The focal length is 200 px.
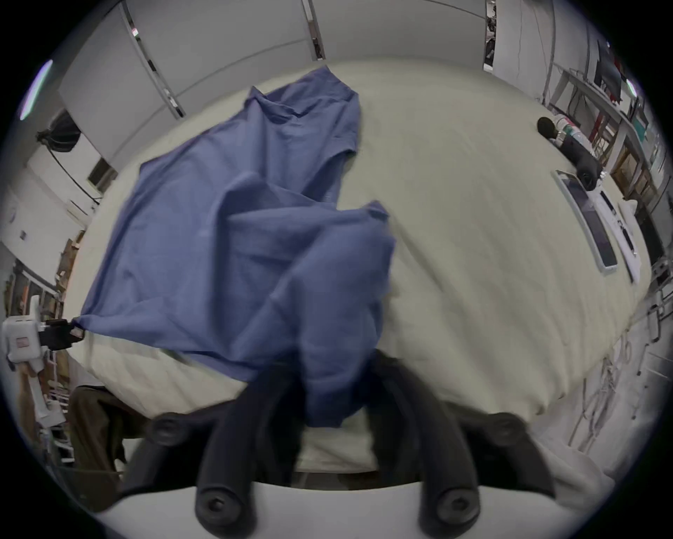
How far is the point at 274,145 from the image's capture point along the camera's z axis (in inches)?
7.28

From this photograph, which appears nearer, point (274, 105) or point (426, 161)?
point (426, 161)

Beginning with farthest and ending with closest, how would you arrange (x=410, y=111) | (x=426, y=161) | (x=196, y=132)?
(x=196, y=132) > (x=410, y=111) > (x=426, y=161)

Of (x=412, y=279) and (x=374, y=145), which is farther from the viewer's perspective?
(x=374, y=145)

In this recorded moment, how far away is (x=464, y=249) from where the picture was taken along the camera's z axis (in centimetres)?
13.2

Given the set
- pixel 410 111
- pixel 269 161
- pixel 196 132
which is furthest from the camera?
pixel 196 132

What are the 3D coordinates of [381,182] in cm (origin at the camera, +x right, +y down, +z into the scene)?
(3.9, -7.6, 16.0)

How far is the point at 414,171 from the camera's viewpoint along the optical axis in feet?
0.523

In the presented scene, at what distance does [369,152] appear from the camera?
177mm

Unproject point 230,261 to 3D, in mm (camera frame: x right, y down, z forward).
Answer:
(-77, -6, 132)

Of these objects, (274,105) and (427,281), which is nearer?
(427,281)

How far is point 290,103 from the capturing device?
0.234 m

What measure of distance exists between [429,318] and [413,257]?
4.7 cm

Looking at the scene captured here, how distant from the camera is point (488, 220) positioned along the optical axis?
0.132 metres

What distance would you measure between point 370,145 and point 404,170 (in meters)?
0.051

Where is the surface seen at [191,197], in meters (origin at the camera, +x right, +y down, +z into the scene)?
(-0.172, -0.086, 0.186)

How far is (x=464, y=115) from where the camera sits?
0.636 ft

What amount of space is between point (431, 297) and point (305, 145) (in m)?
0.184

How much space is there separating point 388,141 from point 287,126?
0.120 m

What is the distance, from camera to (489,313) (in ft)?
0.406

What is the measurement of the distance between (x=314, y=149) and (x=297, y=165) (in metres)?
0.030

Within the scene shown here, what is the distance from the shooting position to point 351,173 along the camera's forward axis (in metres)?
0.171

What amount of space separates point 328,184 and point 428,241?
9.6 centimetres
